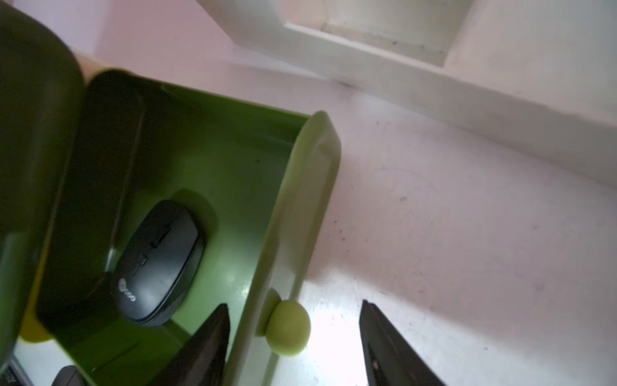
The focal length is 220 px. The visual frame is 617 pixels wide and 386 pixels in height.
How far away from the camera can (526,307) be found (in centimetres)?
10.8

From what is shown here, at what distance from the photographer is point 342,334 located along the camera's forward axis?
0.140 meters

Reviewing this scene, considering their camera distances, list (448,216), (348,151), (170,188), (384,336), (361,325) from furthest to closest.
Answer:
(170,188) → (348,151) → (448,216) → (361,325) → (384,336)

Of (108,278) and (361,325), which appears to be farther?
(108,278)

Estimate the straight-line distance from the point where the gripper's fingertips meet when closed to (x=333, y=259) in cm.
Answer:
5.5

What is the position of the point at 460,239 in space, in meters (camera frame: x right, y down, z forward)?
(0.089, 0.024, 0.119)

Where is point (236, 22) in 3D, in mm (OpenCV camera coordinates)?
(-41, -107, 145)

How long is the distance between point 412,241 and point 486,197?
43 millimetres

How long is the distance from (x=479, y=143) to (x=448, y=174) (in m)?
0.021

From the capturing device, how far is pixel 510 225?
111mm

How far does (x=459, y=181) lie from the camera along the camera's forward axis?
12.0 cm

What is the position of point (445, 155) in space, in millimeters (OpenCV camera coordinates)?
(84, -20, 123)

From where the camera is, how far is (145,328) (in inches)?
7.14

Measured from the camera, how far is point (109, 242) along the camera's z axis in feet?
0.678

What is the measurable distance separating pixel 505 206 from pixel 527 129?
3.8cm

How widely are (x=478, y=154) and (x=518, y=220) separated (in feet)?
0.119

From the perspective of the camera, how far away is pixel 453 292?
119 mm

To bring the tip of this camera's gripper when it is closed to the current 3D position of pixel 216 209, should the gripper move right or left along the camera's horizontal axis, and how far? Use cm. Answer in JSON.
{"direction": "left", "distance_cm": 6.7}

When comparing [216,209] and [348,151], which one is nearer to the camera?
[348,151]

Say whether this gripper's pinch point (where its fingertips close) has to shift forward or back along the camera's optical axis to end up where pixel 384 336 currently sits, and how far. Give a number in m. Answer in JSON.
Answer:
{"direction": "back", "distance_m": 0.024}

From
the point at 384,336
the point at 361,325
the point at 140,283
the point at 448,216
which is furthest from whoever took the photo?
the point at 140,283

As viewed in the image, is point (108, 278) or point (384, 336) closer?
point (384, 336)

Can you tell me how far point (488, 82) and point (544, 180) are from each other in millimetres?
64

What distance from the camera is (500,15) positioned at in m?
0.095

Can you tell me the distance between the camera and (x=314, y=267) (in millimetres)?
148

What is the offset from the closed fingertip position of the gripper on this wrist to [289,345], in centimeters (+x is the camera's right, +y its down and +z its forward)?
(-0.5, 1.3, 0.1)

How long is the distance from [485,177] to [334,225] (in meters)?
0.087
